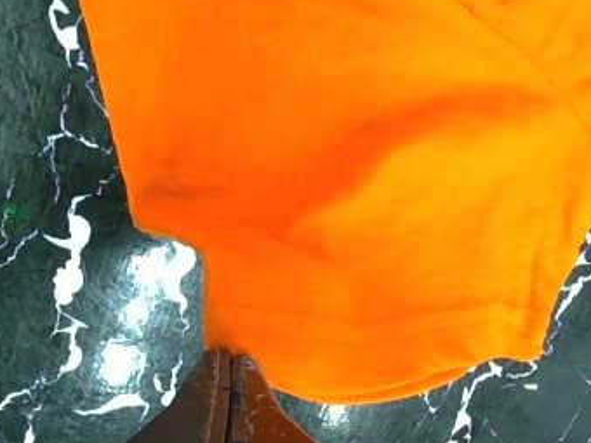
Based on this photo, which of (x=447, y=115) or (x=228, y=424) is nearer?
(x=228, y=424)

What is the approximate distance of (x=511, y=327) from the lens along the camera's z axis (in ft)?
0.796

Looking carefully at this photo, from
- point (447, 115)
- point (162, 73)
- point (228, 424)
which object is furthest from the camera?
point (447, 115)

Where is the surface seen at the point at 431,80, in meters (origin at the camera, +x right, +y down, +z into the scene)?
(0.041, -0.043, 0.216)

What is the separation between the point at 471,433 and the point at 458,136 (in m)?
0.122

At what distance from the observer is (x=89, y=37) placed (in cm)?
18.6

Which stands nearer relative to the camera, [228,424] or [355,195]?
[228,424]

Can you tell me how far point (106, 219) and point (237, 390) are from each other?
97 mm

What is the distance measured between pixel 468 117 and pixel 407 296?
0.059 meters

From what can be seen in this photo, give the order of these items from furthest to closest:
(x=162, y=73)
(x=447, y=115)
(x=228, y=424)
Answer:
(x=447, y=115)
(x=162, y=73)
(x=228, y=424)

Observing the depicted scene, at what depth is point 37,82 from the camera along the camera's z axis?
0.184m

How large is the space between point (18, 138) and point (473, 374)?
181 mm

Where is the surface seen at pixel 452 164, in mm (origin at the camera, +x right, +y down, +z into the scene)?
(49, -17, 219)

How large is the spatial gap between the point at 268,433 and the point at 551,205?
0.172 metres

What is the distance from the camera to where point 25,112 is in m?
0.185

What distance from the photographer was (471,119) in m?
0.219

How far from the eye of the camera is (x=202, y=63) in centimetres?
19.3

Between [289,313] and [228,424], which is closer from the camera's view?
[228,424]

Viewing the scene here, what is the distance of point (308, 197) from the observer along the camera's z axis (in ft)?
0.677

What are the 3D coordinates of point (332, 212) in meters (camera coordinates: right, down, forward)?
(0.011, -0.002, 0.208)

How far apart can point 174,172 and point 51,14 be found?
53 millimetres

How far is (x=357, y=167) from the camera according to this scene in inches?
8.23

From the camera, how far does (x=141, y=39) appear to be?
18.6cm
